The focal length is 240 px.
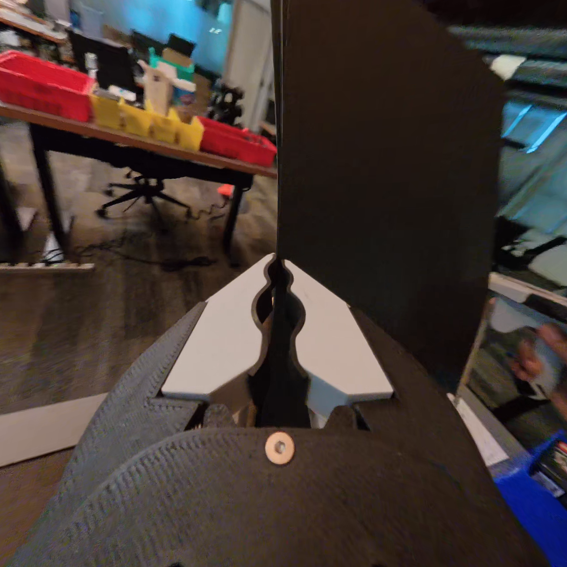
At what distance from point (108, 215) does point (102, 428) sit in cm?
223.7

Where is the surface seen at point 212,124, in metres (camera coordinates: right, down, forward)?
(-0.407, -0.917, 1.392)

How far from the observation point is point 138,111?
3.322ft

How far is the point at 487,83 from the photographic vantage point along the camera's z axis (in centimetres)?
22.3

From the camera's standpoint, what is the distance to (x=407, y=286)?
8.52 inches

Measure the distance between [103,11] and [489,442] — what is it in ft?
25.80

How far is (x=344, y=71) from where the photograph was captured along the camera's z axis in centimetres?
15.1

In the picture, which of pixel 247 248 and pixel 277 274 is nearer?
pixel 277 274

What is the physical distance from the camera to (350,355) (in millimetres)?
75

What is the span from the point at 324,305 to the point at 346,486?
0.06 metres

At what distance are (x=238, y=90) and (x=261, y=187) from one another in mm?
2110

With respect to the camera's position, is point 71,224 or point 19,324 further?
point 71,224

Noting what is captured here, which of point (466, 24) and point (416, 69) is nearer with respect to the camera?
point (416, 69)

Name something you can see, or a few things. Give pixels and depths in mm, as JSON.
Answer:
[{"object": "blue plastic bin", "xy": [528, 507], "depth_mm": 411}, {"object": "brown wooden table", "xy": [119, 136], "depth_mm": 991}, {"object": "black office chair", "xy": [141, 192], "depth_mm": 1875}]

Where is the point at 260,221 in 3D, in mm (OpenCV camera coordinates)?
(-247, -676, 2633)

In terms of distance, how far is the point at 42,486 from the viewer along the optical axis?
28.2 cm

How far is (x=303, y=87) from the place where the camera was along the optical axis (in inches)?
5.49

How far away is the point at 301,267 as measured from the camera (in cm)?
15.8
